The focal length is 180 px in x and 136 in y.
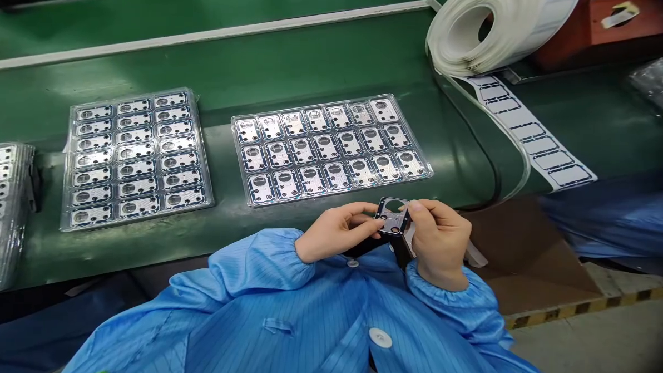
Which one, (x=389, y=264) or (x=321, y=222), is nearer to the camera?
(x=321, y=222)

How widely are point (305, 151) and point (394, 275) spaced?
35.9 centimetres

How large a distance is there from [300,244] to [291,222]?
0.271ft

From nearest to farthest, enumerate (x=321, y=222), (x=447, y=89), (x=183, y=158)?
1. (x=321, y=222)
2. (x=183, y=158)
3. (x=447, y=89)

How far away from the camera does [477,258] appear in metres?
0.820

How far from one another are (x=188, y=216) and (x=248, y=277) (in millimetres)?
174

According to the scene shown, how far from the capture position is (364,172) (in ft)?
1.050

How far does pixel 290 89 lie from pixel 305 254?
0.424 metres

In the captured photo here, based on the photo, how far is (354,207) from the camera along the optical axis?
0.236 m

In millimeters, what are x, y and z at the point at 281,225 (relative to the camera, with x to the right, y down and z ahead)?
(-84, 85, 285)

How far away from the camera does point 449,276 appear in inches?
9.39

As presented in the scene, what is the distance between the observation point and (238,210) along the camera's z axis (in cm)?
27.9

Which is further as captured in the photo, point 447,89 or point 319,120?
point 447,89

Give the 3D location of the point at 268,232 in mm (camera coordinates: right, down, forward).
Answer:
(-87, 84, 233)

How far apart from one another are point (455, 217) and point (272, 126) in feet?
1.087

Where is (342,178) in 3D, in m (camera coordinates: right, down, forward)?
(0.016, -0.019, 0.312)

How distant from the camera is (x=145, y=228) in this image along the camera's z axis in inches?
9.86

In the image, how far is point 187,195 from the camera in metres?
0.258

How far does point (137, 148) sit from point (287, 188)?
286mm

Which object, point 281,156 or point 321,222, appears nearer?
point 321,222

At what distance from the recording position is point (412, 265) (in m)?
0.303

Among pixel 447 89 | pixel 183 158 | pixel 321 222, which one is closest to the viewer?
pixel 321 222

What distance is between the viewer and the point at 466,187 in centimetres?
35.8
